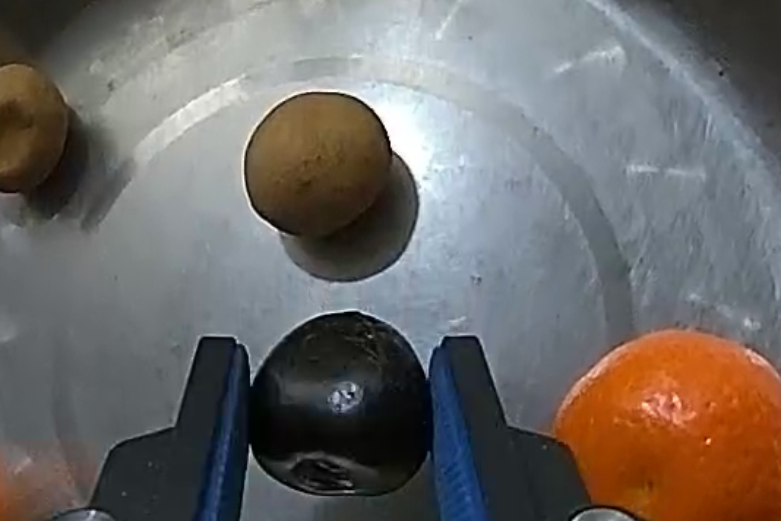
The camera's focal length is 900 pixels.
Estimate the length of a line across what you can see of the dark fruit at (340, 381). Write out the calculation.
Physical span ~ 2.6 cm
Edges: (340, 313), (340, 498)
Span in pixels = 498 - 313 = 185 px
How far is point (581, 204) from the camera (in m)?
0.16
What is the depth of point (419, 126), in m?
0.17
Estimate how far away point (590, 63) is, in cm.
16.3
